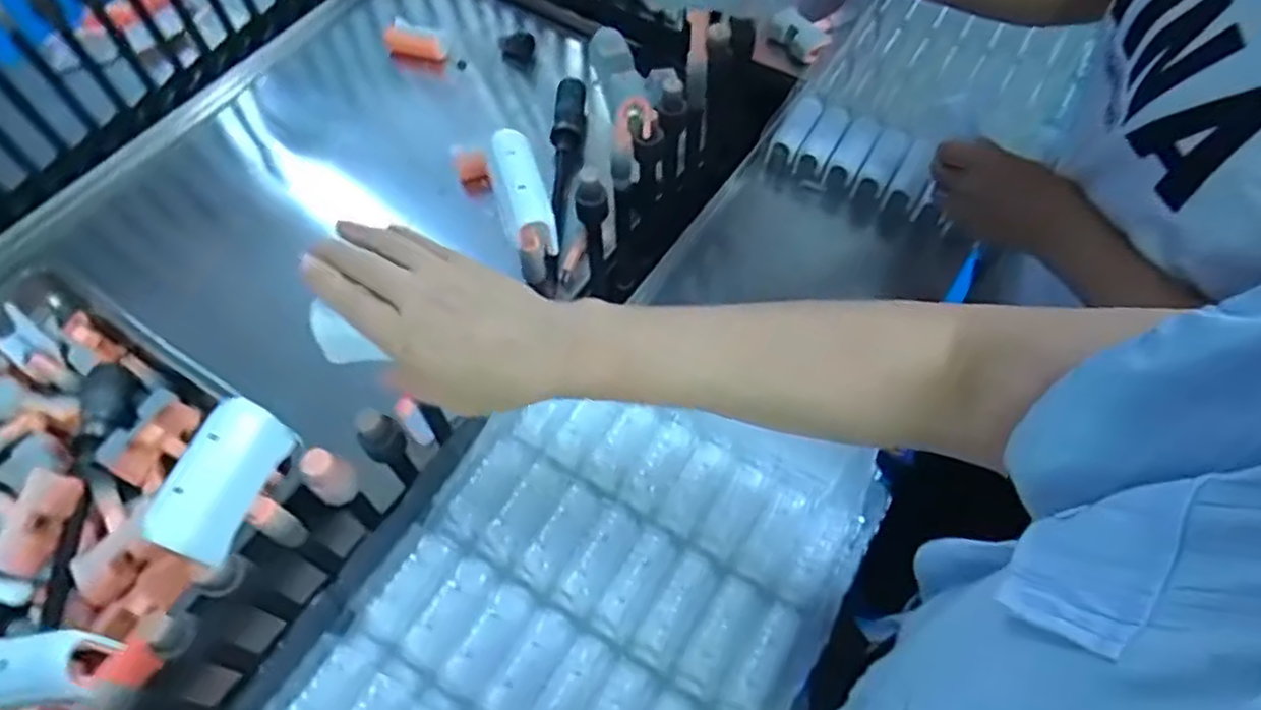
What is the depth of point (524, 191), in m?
0.440
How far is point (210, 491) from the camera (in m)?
0.359
